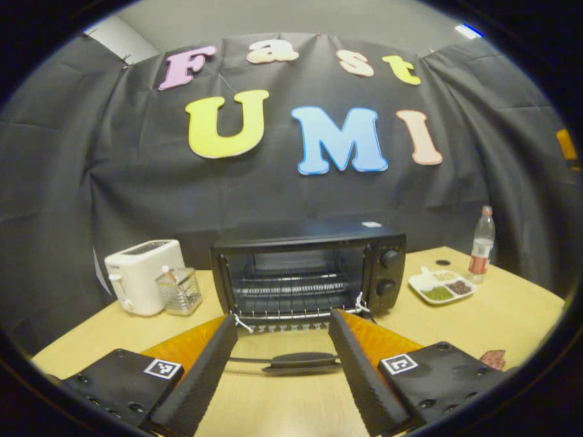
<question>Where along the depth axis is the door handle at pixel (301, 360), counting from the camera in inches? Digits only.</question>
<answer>9.6</answer>
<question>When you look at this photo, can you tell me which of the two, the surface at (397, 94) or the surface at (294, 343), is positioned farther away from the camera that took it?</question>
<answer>surface at (397, 94)</answer>
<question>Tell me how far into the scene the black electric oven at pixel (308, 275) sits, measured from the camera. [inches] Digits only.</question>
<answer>21.5</answer>
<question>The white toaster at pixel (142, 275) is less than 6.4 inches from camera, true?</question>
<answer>no</answer>
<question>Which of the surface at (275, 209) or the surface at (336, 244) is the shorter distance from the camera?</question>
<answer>surface at (336, 244)</answer>
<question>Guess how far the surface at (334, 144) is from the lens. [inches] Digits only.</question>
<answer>29.6</answer>
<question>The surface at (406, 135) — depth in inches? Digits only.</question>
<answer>30.1</answer>
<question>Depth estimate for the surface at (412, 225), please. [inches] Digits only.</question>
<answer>30.0</answer>
